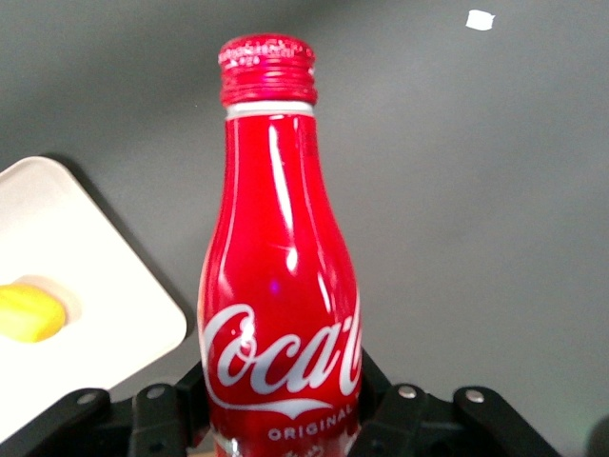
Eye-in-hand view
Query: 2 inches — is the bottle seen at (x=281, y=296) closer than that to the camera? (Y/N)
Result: N
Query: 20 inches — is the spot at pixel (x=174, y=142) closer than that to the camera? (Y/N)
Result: Y
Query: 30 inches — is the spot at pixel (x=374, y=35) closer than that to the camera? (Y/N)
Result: Y
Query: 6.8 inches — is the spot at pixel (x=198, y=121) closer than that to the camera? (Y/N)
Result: N
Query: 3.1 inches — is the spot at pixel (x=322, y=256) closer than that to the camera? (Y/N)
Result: N
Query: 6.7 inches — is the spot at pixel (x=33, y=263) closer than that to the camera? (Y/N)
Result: N
